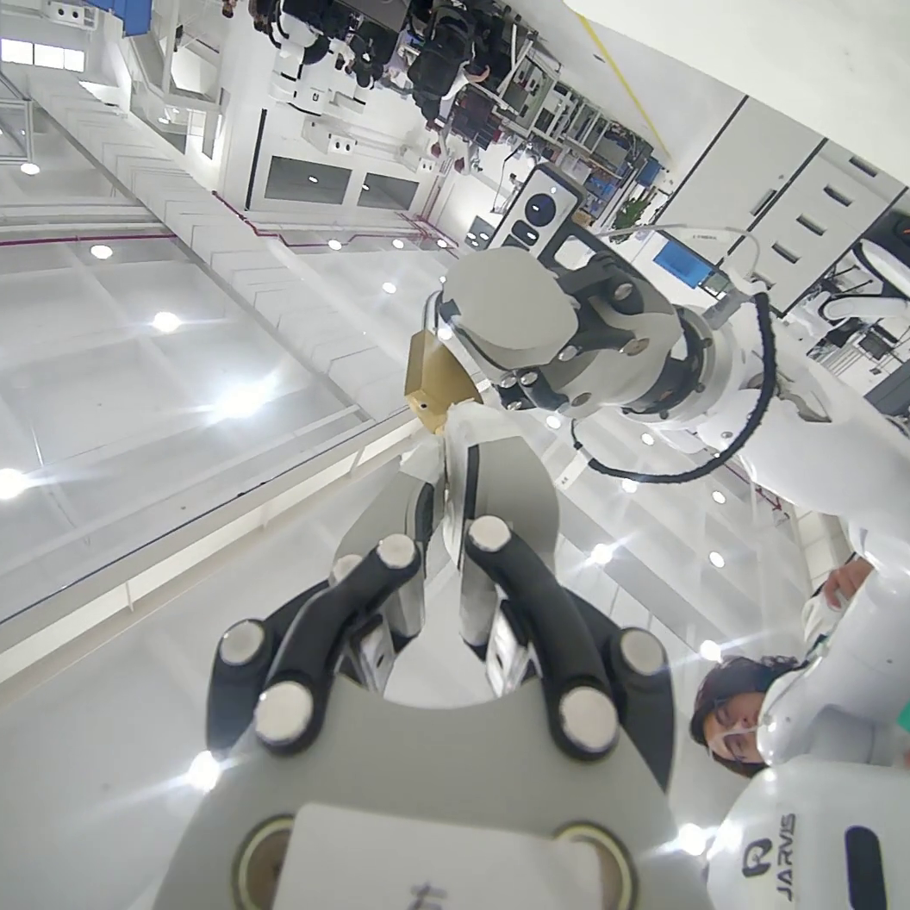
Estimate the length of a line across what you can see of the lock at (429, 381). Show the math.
Real size ≈ 2.6 cm
Edge pixels: (406, 401), (457, 360)
Size in pixels = √((457 - 406)² + (401 - 360)²) = 65 px
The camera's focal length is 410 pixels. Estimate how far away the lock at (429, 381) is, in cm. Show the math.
Depth = focal length × real size / size in pixels = 410 × 2.6 / 65 = 16.4 cm
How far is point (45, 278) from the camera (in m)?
3.817
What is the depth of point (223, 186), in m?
5.063
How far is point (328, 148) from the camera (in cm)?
537.0
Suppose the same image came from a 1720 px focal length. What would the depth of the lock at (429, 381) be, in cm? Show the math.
Depth = focal length × real size / size in pixels = 1720 × 2.6 / 65 = 68.8 cm
